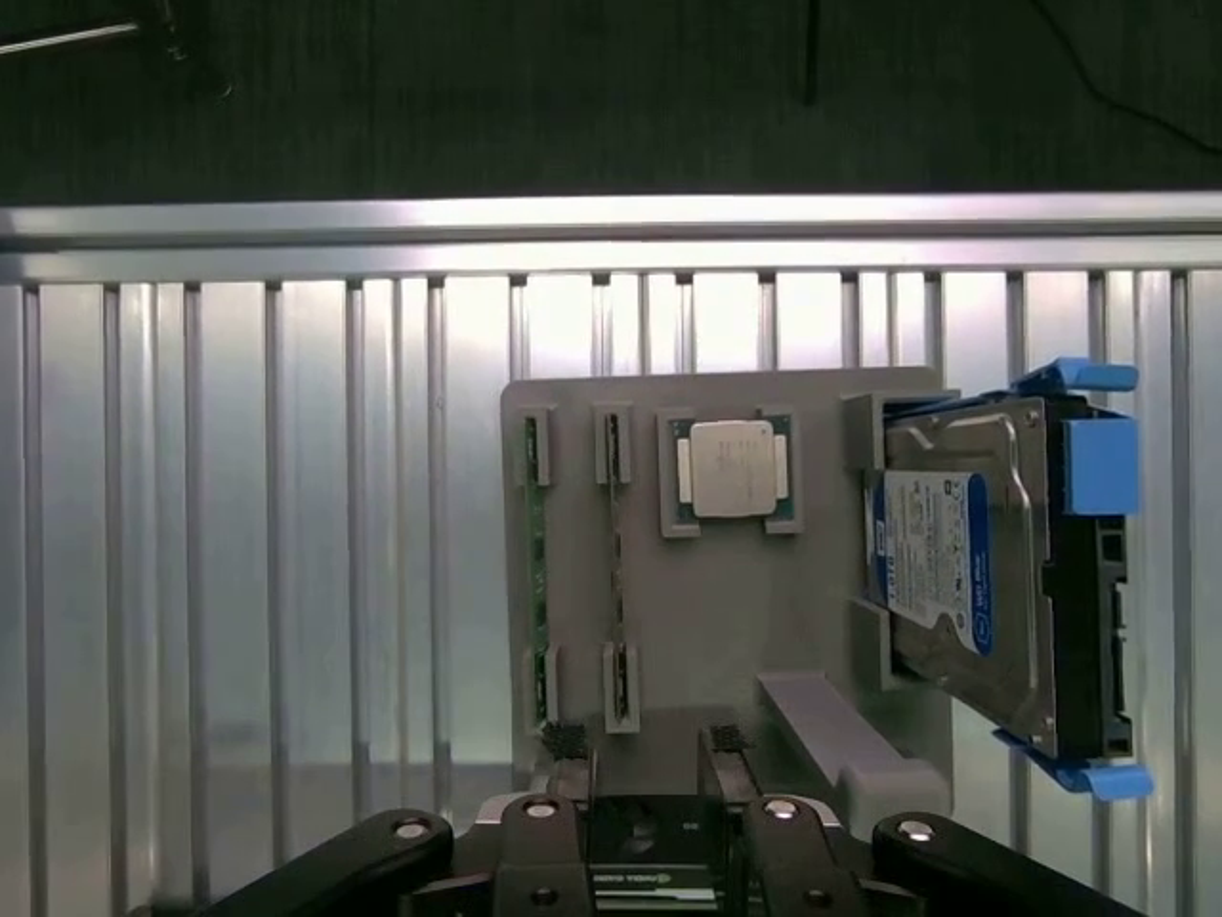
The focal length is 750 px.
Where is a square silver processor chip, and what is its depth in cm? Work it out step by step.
Location: (732, 449)
Endpoints: (730, 420), (736, 516)
Span in pixels = √((736 - 730)² + (516 - 420)²) = 96 px
Physical span ≈ 4.3 cm
Distance = focal length × physical span / span in pixels = 750 × 4.3 / 96 = 33.6 cm
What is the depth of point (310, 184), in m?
1.203
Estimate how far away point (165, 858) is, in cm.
36.2
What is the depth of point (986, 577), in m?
0.237
